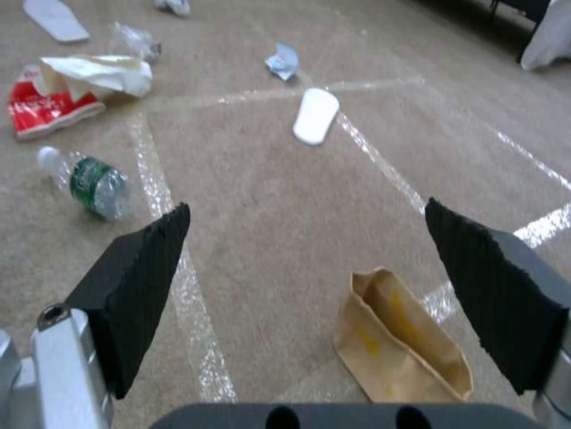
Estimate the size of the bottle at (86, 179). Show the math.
Real size ≈ 16.8 cm
Edges: (38, 152), (128, 203)
Size in pixels = √((128 - 38)² + (203 - 152)²) = 103 px
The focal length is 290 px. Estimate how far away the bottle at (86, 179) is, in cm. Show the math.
Distance = focal length · real size / size in pixels = 290 · 16.8 / 103 = 47.3 cm
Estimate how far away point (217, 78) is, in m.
0.860
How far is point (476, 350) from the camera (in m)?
0.473
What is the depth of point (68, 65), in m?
0.569
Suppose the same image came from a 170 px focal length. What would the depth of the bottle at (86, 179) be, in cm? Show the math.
Distance = focal length · real size / size in pixels = 170 · 16.8 / 103 = 27.7 cm
